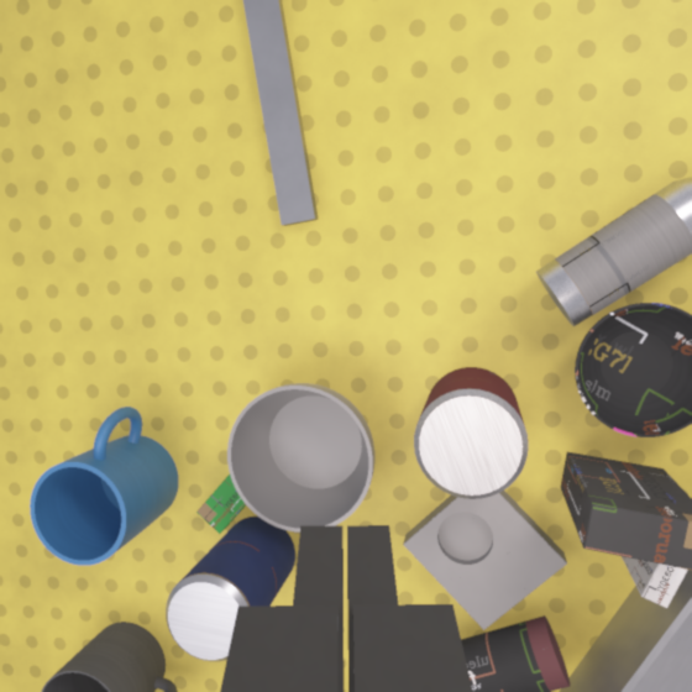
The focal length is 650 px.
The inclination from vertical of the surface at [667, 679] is 90°.
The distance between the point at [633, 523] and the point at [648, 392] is 137 mm.
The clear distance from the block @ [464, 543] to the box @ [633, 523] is 35 mm.
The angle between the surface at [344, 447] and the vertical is 90°.
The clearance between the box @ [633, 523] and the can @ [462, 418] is 44 mm.
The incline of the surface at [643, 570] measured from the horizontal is 90°.
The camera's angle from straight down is 13°.
